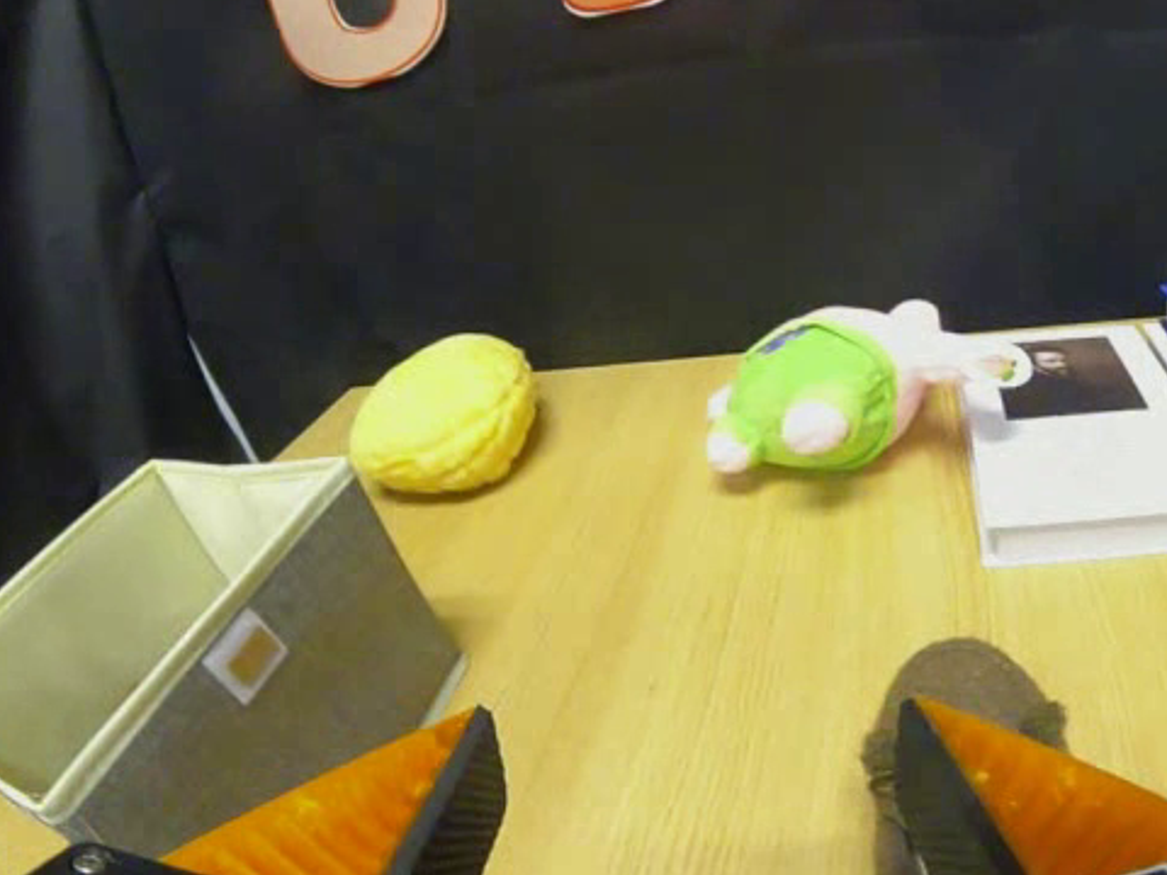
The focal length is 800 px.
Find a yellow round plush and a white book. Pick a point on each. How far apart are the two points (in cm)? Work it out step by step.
Yellow round plush: at (446, 411), depth ~ 60.7 cm
White book: at (1107, 484), depth ~ 42.0 cm
Gap in the image plane ~ 43.9 cm
Depth gap = 60.7 - 42.0 = 18.7 cm
Straight-line distance = sqrt(gap in the image plane**2 + depth gap**2) = sqrt(43.9**2 + 18.7**2) = 47.7 cm
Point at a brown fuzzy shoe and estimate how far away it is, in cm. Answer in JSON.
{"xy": [954, 672], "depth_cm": 29.2}
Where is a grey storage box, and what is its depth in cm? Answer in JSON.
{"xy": [210, 647], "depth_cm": 25.1}
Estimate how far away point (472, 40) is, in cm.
76.8
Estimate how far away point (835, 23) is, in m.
0.677
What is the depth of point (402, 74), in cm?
80.8
